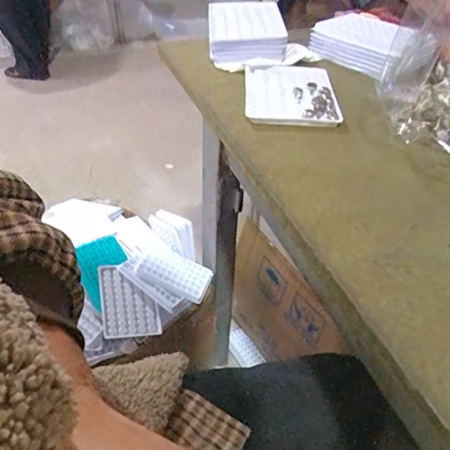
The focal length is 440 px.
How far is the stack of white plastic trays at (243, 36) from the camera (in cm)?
57.1
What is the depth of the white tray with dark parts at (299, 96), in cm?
47.2
